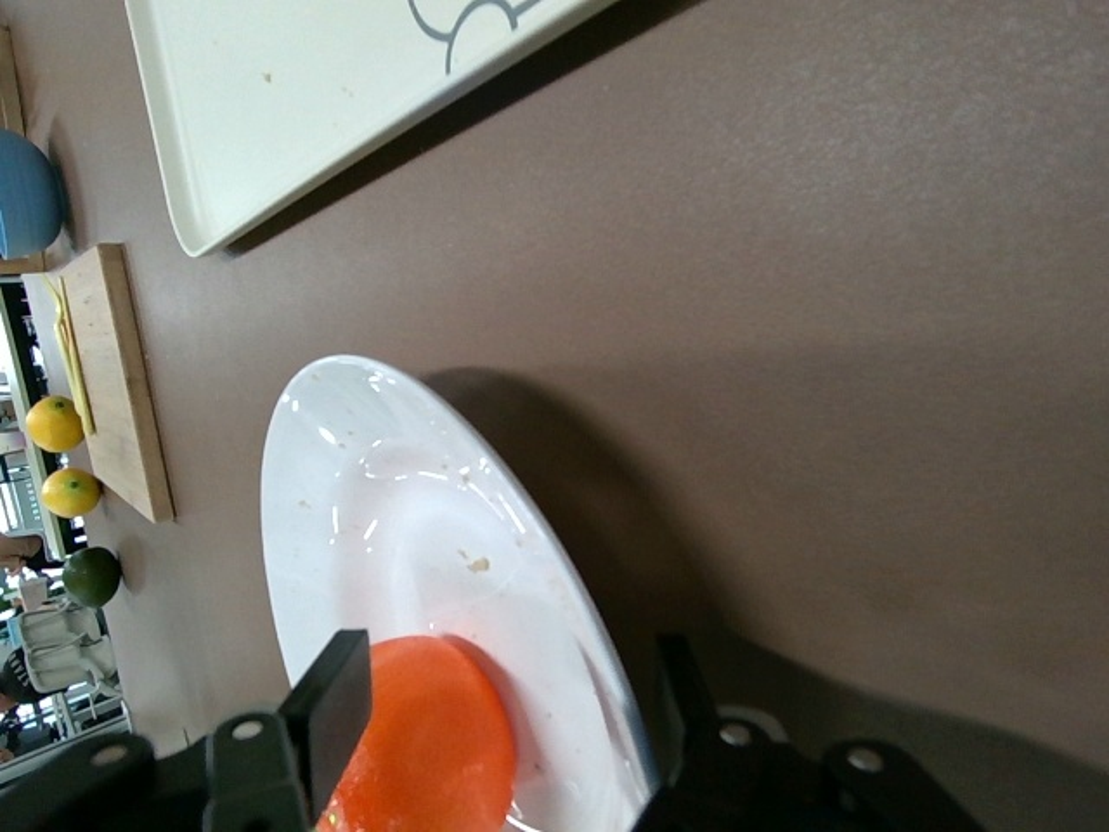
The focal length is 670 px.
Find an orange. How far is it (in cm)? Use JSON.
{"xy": [56, 429], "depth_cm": 84.4}
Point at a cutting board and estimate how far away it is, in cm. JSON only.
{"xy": [125, 446], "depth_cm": 61.2}
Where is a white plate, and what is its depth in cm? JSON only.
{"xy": [399, 527], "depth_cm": 24.8}
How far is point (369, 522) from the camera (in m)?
0.255
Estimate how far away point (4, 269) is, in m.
0.892
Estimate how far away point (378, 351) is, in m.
0.252
